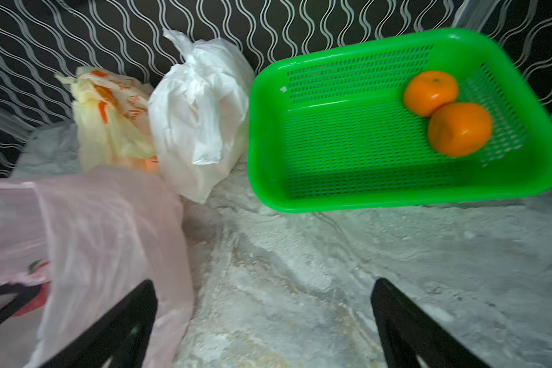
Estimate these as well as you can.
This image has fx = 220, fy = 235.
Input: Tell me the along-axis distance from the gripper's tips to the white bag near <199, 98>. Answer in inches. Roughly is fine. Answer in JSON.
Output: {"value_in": 11}
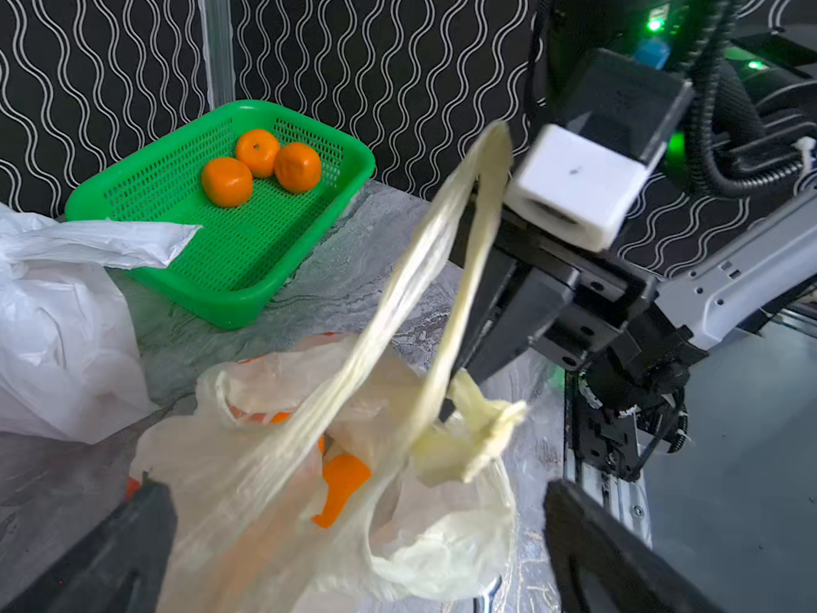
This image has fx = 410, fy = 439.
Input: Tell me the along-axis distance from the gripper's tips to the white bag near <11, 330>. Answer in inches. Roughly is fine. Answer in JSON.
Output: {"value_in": 7}
